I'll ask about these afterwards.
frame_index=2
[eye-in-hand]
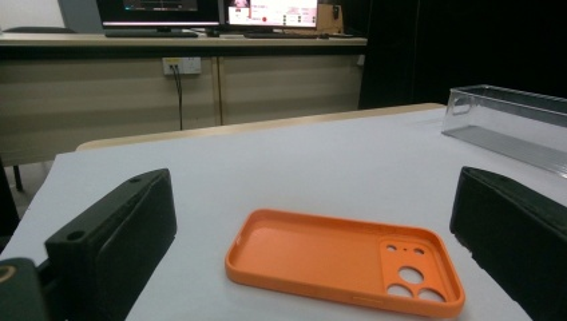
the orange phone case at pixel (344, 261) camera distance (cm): 21.6
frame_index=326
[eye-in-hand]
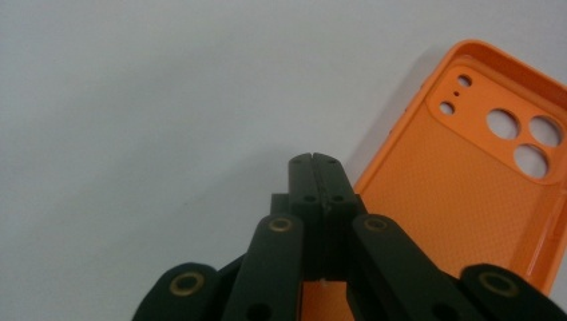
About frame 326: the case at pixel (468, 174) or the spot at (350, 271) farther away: case at pixel (468, 174)
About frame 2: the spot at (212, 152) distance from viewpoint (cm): 38.4
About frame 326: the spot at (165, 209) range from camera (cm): 11.5
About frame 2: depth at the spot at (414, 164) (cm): 37.6
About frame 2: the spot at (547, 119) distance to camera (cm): 35.2
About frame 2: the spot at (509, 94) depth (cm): 46.3
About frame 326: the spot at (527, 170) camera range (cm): 13.5
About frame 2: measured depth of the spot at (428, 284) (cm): 19.8
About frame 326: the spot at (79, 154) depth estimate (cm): 12.0
